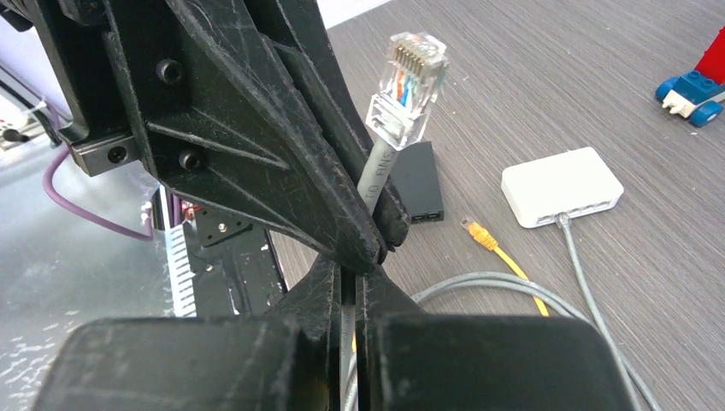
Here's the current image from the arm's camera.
**Give me the longest visible dimension of the white box at <561, 176>. Report lengths in inches.**
4.3 inches

**Does the plug at <411, 77> or the white box at <561, 176> sit farther from the camera?**
the white box

**Determine the distance from the desk at <598, 86> to the plug at <411, 77>. Report lengths in inches.**
20.2 inches

